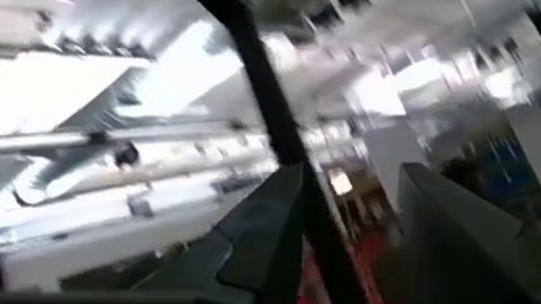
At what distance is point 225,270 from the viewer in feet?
0.208

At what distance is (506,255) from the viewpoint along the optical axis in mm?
66

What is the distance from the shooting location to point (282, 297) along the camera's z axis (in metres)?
0.079

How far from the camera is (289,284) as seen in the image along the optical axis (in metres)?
0.086

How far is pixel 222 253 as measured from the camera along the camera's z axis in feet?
0.223

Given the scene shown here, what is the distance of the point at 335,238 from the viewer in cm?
58.6

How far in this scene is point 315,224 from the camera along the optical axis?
1.934 feet

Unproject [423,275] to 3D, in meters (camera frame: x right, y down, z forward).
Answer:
(0.027, 0.021, 0.089)

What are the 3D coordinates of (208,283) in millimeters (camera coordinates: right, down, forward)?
(-7, 15, 61)

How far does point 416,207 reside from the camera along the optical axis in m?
0.091

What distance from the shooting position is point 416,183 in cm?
9.2
